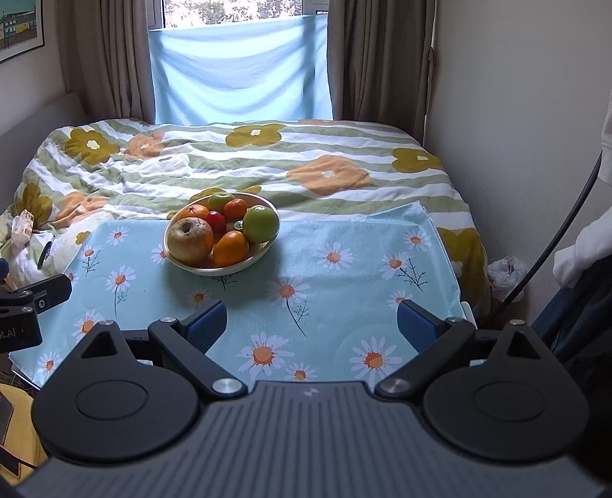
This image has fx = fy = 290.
Gust hitting the large brownish apple at (190, 239) on its centre-facing side: would it move right or left in the photo?
left
If I push the cream bowl at (204, 271) from its right side, will it move away from the centre or toward the centre of the photo?
away from the centre
